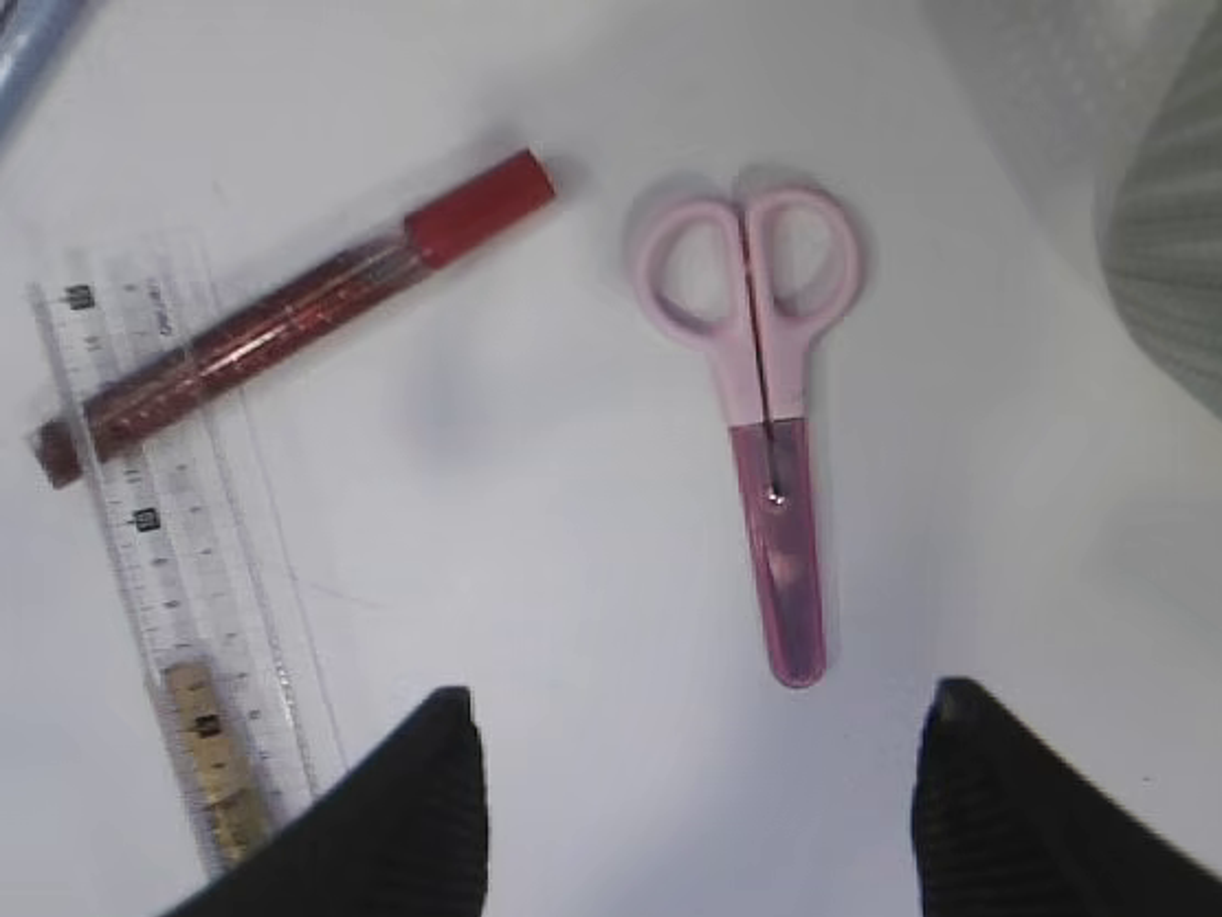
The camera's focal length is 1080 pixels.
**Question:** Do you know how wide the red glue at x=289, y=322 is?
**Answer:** 1.5 cm

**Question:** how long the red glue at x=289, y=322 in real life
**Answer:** 11.8 cm

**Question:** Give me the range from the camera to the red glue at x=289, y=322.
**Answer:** 24.0 cm

